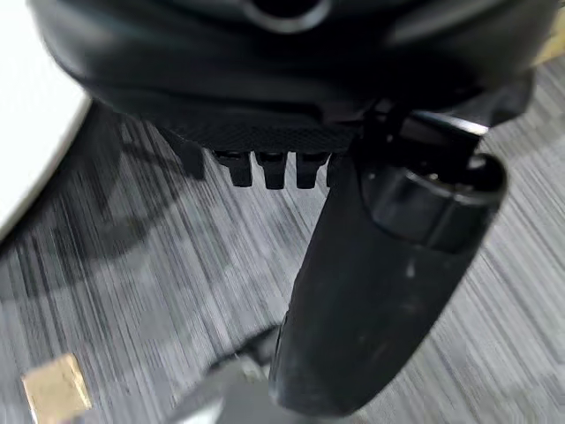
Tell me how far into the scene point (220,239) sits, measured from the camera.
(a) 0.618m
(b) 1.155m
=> (a)
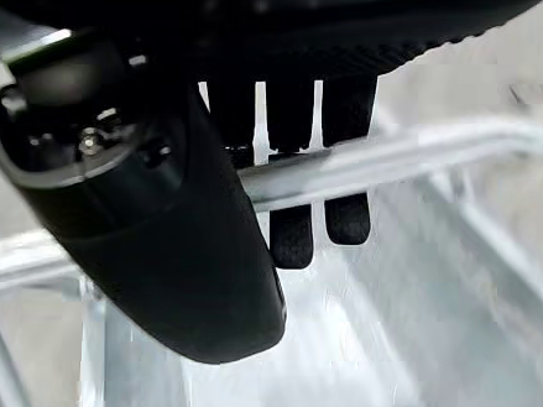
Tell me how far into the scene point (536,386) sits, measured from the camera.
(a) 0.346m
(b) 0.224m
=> (b)
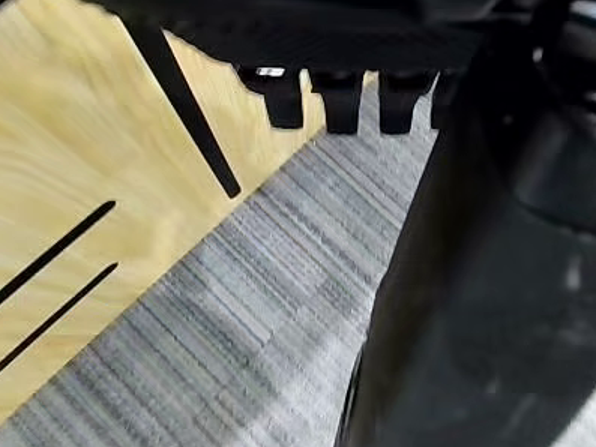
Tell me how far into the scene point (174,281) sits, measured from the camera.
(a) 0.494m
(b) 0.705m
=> (b)
